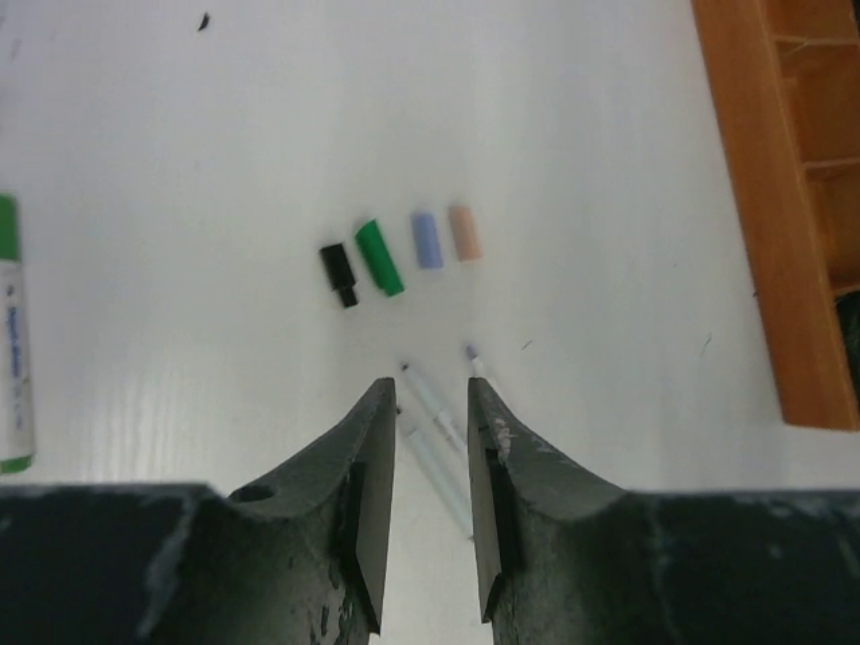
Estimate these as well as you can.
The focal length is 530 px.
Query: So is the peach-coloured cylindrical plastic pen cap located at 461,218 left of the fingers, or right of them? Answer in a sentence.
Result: For alignment with the peach-coloured cylindrical plastic pen cap located at 461,218, the direction of travel is right.
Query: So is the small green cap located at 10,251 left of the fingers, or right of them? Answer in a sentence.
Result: For alignment with the small green cap located at 10,251, the direction of travel is left.
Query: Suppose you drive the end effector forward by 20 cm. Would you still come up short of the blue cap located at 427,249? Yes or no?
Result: No.
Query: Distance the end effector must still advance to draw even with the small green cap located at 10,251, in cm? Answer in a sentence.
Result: The approach depth from the fingertips to the small green cap located at 10,251 is about 9 cm.
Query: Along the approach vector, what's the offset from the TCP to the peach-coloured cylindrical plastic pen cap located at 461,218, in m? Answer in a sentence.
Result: In the pointing direction, the distance still to close between the jaws and the peach-coloured cylindrical plastic pen cap located at 461,218 is 0.16 m.
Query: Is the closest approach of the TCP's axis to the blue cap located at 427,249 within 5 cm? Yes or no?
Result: No.
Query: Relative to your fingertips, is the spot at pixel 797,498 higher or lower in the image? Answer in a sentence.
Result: The spot at pixel 797,498 is lower in the image.
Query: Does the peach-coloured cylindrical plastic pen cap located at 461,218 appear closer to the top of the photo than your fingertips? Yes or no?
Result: Yes.
